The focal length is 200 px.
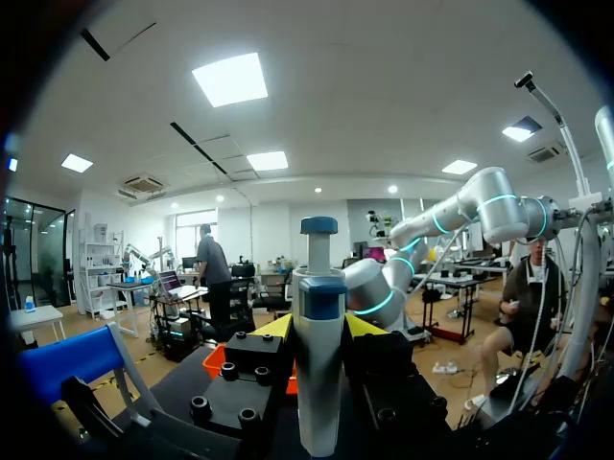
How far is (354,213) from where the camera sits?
5.559 m

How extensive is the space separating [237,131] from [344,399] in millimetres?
2659

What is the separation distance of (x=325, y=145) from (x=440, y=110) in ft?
5.560

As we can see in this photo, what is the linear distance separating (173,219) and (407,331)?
6.599 m

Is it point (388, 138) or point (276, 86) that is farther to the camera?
point (388, 138)

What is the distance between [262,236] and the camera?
5190 mm

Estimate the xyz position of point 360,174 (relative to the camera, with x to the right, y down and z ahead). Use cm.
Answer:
(87.6, -131.2, 390.1)

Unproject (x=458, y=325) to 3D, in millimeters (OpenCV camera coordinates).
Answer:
(1953, 1184, 2139)

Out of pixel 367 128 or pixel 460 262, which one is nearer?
pixel 367 128

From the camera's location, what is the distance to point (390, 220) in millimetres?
2347

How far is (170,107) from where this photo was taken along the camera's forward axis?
4.321ft

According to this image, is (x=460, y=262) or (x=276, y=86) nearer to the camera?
(x=276, y=86)

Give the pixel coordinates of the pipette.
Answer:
(318, 375)

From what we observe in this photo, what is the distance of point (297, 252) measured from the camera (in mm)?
5262

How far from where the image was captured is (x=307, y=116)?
2019 millimetres

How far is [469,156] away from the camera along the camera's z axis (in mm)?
2754

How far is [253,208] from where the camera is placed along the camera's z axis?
207.72 inches

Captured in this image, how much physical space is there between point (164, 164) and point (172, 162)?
0.525 ft
